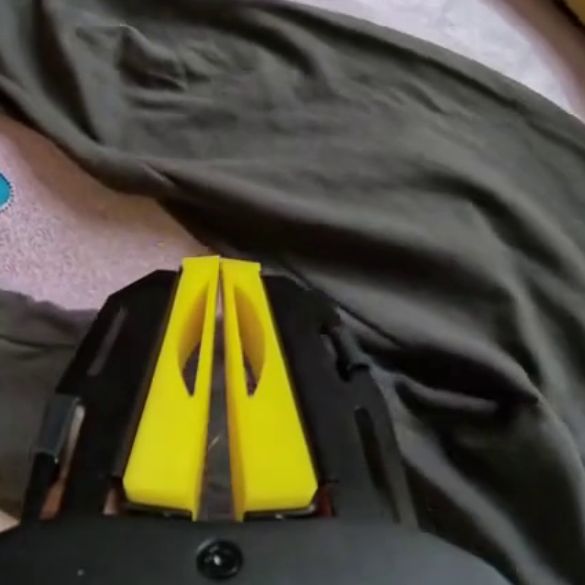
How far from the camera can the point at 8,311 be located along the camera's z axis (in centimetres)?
24.7

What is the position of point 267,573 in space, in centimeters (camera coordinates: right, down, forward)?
(-0.2, 3.9, 4.7)

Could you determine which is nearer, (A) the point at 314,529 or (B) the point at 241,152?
(A) the point at 314,529

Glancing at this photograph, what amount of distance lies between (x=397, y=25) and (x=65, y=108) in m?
0.285

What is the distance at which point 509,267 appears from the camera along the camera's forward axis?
0.258 m

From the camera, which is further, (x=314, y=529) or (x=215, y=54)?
(x=215, y=54)

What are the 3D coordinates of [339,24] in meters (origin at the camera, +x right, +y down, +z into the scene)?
(0.047, -0.210, 0.265)

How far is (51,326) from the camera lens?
0.804 ft

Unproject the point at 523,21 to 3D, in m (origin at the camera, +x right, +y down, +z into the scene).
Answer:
(0.233, -0.241, 0.281)

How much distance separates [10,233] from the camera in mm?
260

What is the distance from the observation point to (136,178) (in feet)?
0.812

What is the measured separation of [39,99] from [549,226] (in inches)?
16.33

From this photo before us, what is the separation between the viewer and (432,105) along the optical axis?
0.270 metres

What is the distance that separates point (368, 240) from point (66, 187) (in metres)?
0.231

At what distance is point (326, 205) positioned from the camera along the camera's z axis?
24.7cm

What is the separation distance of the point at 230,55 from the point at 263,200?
13.0cm

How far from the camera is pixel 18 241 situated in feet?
0.852

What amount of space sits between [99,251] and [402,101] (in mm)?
254

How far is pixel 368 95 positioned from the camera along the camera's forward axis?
265mm

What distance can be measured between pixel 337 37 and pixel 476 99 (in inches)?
4.73
